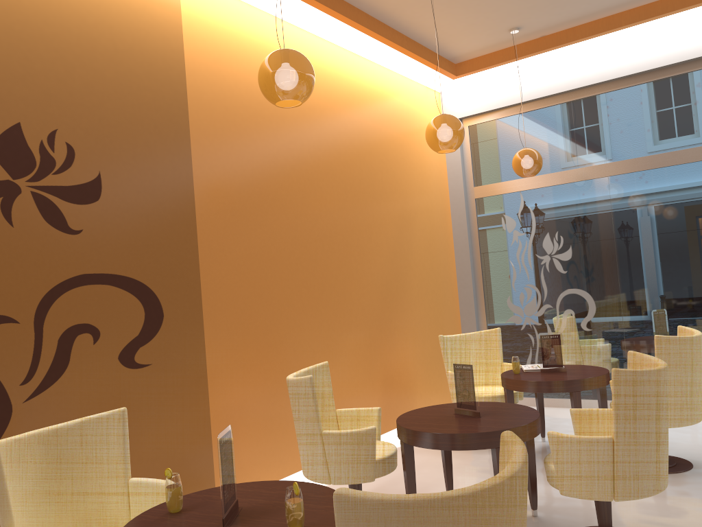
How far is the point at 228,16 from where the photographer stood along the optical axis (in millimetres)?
4706

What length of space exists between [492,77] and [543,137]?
95 centimetres

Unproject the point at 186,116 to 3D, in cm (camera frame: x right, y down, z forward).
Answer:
(-116, -103, 428)

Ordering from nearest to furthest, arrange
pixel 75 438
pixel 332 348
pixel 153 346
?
1. pixel 75 438
2. pixel 153 346
3. pixel 332 348

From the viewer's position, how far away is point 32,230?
3329 millimetres

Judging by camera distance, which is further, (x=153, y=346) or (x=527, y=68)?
(x=527, y=68)

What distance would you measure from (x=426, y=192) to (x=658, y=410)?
4.34m

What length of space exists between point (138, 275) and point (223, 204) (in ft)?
3.00

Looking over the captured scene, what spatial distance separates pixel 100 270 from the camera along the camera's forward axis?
363 cm

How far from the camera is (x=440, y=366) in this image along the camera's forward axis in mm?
6945

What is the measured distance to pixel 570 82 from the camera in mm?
6670

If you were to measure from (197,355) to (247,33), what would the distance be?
2572 mm

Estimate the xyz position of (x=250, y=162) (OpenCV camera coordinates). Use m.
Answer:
(-0.78, -0.78, 4.75)

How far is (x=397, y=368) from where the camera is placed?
6.21 m

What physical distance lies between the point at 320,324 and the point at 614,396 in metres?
2.76

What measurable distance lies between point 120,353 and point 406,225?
3.67m

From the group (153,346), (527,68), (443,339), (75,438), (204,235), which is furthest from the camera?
(527,68)

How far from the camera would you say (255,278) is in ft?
15.4

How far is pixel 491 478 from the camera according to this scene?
1604mm

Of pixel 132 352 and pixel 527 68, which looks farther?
pixel 527 68

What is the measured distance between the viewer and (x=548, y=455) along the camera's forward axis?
3.52 metres

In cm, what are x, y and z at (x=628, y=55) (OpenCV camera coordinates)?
(288, -216, 632)

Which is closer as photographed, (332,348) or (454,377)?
(454,377)
